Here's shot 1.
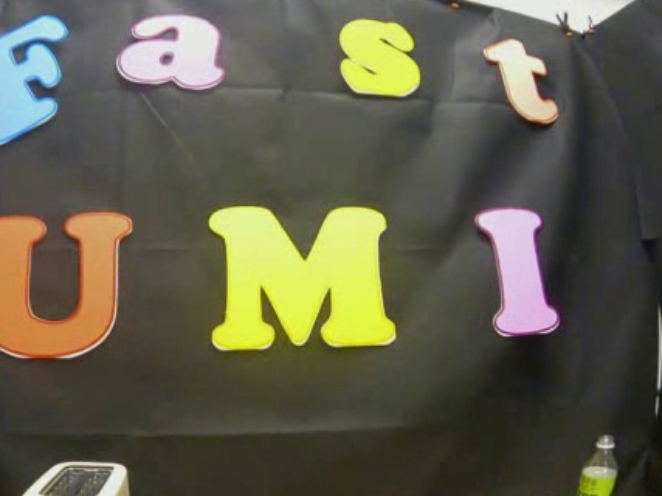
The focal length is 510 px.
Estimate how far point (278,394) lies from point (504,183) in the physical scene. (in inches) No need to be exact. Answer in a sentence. From point (504,183) to point (278,394) it is 28 in.
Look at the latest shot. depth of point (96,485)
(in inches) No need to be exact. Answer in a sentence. Point (96,485) sits 20 in from the camera.
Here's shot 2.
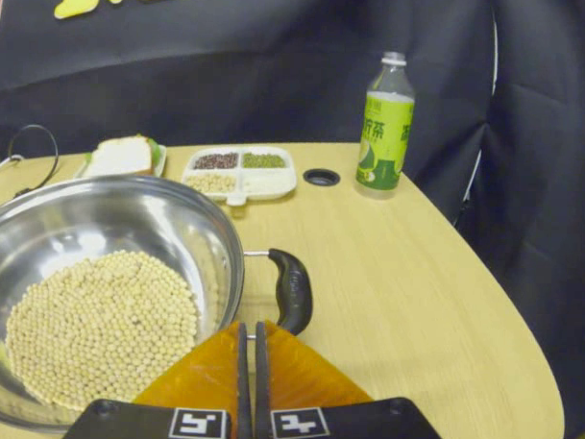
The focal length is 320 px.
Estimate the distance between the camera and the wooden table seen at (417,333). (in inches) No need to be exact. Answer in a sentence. The wooden table seen at (417,333) lies at roughly 9 in from the camera.
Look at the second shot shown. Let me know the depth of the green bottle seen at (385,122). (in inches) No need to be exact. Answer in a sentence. The green bottle seen at (385,122) lies at roughly 13 in from the camera.
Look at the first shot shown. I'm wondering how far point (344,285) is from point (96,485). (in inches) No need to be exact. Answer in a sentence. From point (96,485) to point (344,285) it is 23 in.
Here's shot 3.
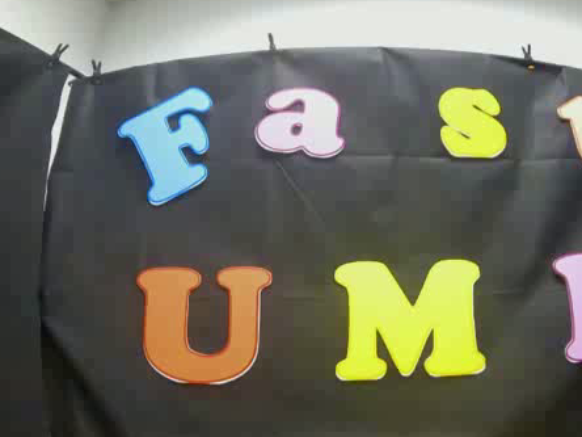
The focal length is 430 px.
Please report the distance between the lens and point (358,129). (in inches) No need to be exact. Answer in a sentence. The range from the camera to point (358,129) is 42 in.
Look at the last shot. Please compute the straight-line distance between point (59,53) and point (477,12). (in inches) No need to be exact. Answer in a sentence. The real-world distance between point (59,53) and point (477,12) is approximately 57 in.
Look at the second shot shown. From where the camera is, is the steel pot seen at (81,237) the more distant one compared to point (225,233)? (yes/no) yes
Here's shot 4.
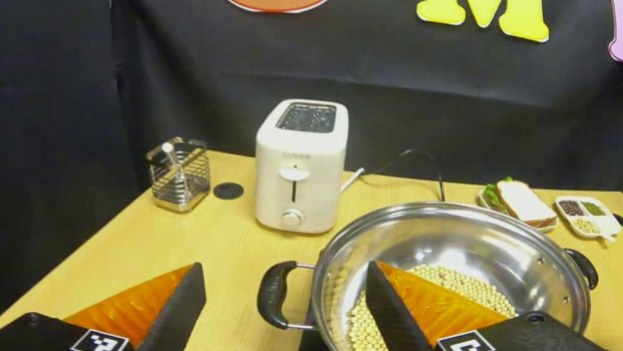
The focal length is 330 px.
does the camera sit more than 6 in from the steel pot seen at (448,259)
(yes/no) yes
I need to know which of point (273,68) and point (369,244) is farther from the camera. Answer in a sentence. Comparing point (273,68) with point (369,244), the object at greater depth is point (273,68).
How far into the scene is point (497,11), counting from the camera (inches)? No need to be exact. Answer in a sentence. Along the camera's viewing axis, point (497,11) is 22 in out.
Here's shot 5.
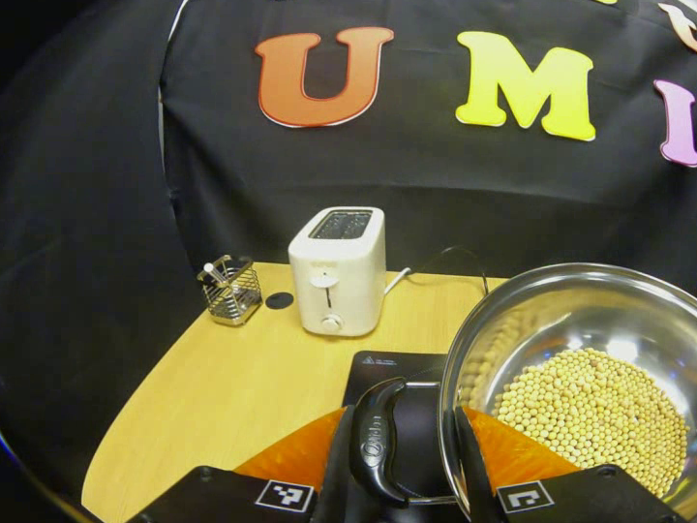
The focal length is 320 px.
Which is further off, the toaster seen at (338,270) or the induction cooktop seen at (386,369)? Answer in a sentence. Of the two, the toaster seen at (338,270) and the induction cooktop seen at (386,369), the farther is the toaster.
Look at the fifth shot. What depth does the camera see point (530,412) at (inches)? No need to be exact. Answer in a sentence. Measured from the camera, point (530,412) is 7 in away.
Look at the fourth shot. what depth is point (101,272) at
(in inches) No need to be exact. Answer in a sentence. Point (101,272) sits 12 in from the camera.
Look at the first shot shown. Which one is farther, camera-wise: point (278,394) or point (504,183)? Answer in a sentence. Of point (278,394) and point (504,183), the more distant from the viewpoint is point (504,183).
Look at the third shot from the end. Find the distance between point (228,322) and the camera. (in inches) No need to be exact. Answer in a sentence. From the lens, point (228,322) is about 35 in away.
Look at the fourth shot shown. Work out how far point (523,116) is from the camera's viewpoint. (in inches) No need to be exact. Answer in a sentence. The photo places point (523,116) at a depth of 26 in.
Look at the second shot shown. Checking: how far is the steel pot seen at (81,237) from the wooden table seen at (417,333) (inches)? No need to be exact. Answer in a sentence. Measured in 3D, the distance from the steel pot seen at (81,237) to the wooden table seen at (417,333) is 13 in.
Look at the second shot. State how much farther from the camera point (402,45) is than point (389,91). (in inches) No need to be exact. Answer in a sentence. The range offset of point (402,45) beyond point (389,91) is 10 in.
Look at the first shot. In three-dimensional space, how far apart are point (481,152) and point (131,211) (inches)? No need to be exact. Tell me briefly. Straight-line distance, point (481,152) to point (131,211): 30 in.
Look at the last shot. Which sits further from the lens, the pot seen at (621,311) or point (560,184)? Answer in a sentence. Of point (560,184) and the pot seen at (621,311), the one sitting further away is point (560,184).
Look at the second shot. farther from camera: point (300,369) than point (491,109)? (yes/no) no
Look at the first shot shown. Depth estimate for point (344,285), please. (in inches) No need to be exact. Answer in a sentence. The range from the camera to point (344,285) is 37 in.
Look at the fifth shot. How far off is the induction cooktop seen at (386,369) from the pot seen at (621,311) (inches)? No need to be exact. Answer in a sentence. The distance of the pot seen at (621,311) from the induction cooktop seen at (386,369) is about 10 in.
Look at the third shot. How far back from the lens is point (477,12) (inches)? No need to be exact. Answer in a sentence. Point (477,12) sits 51 in from the camera.
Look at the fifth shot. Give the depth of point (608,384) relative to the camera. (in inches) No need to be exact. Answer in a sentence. Point (608,384) lies at roughly 6 in from the camera.
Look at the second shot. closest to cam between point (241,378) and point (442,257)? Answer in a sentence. Weighing point (241,378) against point (442,257) for camera distance, the nearer is point (241,378).
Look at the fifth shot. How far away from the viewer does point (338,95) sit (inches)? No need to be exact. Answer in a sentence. Point (338,95) has a depth from the camera of 23 in.
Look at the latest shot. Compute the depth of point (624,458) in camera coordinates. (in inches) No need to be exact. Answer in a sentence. Point (624,458) sits 4 in from the camera.
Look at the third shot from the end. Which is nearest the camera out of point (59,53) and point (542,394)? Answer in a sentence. Between point (542,394) and point (59,53), the nearer to the camera turns out to be point (542,394).
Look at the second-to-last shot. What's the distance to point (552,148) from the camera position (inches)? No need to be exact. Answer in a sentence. The distance from the camera to point (552,148) comes out to 27 in.
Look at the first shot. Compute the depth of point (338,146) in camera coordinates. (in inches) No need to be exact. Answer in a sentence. The scene depth at point (338,146) is 40 in.
